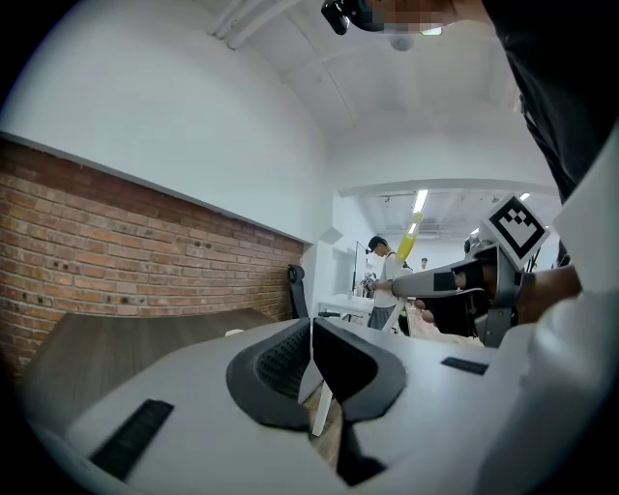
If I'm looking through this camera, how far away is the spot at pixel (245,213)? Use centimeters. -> Approx. 90.9 cm
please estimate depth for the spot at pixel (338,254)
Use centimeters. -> Approx. 240.0 cm
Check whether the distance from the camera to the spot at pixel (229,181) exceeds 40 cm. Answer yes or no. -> Yes
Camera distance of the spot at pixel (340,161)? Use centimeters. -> Approx. 180.2 cm
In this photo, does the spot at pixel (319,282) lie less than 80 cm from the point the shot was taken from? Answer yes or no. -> No
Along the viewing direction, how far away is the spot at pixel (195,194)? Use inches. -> Approx. 24.7 in
